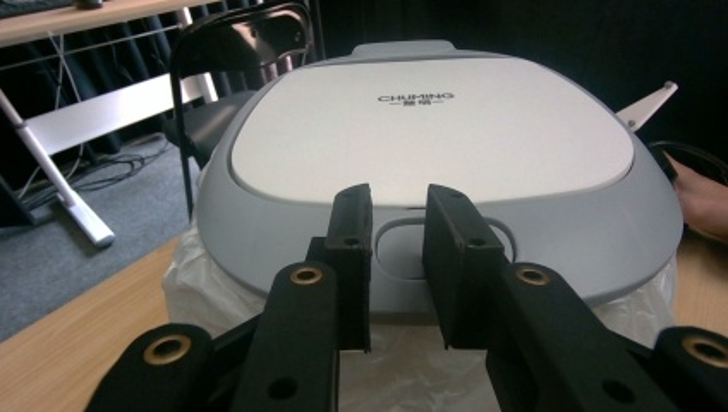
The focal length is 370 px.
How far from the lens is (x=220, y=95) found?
1952 mm

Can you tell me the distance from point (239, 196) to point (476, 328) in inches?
3.35

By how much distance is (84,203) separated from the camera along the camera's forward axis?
5.223ft

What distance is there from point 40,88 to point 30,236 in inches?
24.01

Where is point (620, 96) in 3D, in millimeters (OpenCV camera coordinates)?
(791, -338, 1139)

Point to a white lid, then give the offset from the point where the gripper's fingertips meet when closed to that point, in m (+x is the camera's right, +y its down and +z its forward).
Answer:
(430, 127), offset (0.020, -0.042, 0.052)

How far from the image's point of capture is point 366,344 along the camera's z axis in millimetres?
80

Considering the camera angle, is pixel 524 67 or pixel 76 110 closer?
pixel 524 67

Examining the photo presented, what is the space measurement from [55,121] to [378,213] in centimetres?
194.3

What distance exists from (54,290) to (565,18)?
6.198 ft

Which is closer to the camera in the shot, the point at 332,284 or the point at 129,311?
the point at 332,284

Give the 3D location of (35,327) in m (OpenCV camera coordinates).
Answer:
(-0.358, 0.131, 0.403)

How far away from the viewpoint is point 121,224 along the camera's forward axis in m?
1.52

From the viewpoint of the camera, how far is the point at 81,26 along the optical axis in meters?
1.13

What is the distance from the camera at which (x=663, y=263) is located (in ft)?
0.31

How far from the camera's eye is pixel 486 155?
0.14m

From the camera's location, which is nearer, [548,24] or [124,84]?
[548,24]

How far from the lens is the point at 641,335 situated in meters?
0.10
